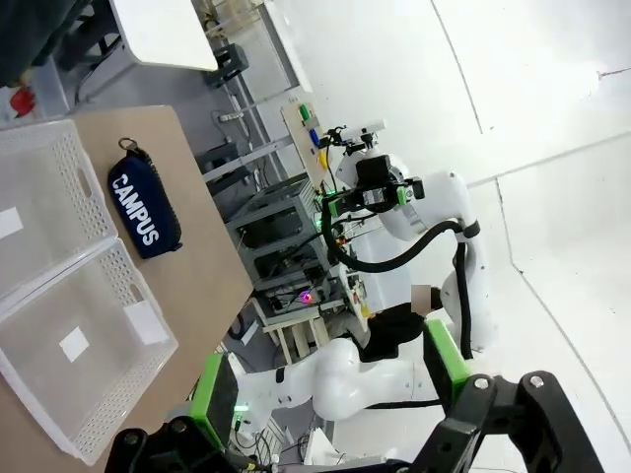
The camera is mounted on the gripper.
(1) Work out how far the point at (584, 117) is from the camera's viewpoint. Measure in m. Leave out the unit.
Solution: 3.43
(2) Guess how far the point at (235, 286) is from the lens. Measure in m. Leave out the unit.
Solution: 0.97
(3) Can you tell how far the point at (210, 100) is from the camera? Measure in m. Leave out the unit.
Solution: 3.16
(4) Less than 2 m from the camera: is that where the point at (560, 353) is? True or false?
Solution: false
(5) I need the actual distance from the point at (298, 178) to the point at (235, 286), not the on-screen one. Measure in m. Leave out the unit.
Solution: 1.97
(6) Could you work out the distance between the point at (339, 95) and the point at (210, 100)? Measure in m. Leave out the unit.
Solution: 1.51
